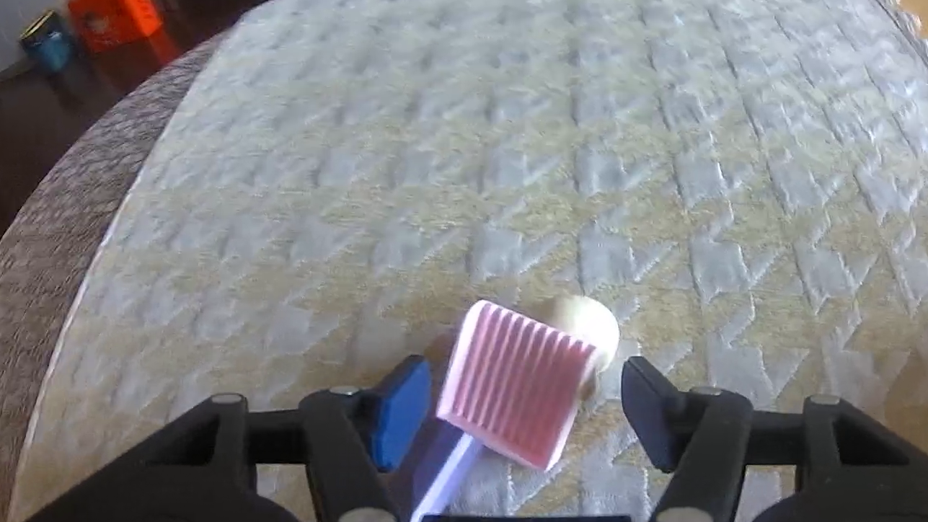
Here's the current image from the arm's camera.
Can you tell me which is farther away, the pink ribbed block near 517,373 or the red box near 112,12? The red box
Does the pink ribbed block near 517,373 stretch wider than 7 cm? No
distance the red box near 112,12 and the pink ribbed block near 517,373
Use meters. Approximately 2.410 m
